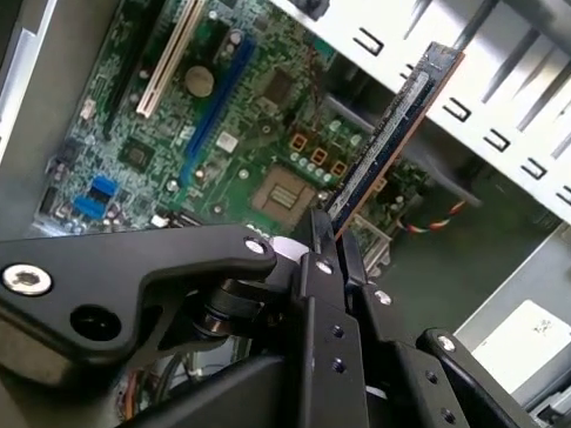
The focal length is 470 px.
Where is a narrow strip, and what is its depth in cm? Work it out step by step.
Pixel: (400, 122)
Opposite edges: (332, 225), (448, 47)
Size in the image = √((448 − 332)² + (225 − 47)²) = 212 px
Physical size ≈ 6.1 cm
Distance from the camera = focal length × physical size ÷ size in the image = 470 × 6.1 ÷ 212 = 13.5 cm
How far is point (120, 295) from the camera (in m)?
0.074
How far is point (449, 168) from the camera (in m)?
0.214
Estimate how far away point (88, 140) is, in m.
0.342
